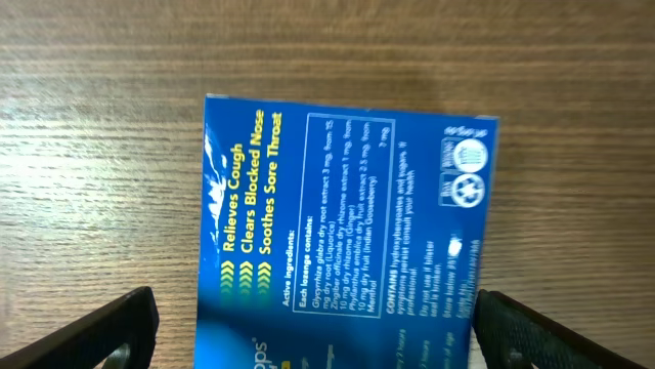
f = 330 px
shift to point the fingers at the blue box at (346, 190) = right 0.006 m, up 0.032 m
gripper advance to level with the blue box = 0.010 m
